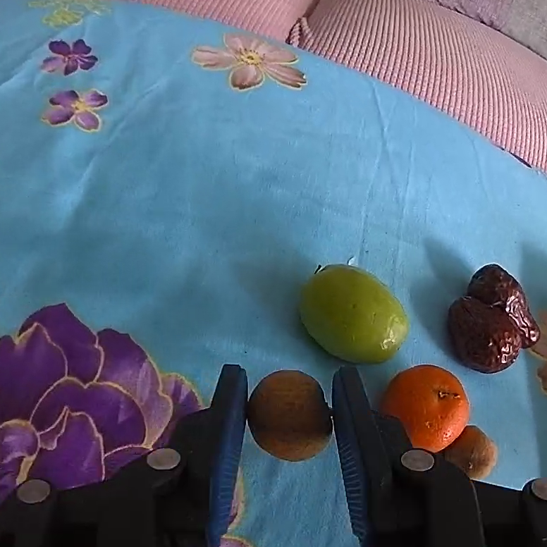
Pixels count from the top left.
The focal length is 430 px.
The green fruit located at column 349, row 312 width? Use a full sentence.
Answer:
The green fruit located at column 349, row 312 measures 4.9 cm across.
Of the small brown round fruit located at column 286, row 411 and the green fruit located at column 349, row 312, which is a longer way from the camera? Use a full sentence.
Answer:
Of the small brown round fruit located at column 286, row 411 and the green fruit located at column 349, row 312, the one farther from the camera is the green fruit.
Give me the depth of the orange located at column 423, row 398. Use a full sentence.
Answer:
The orange located at column 423, row 398 appears at a camera distance of 16.2 cm.
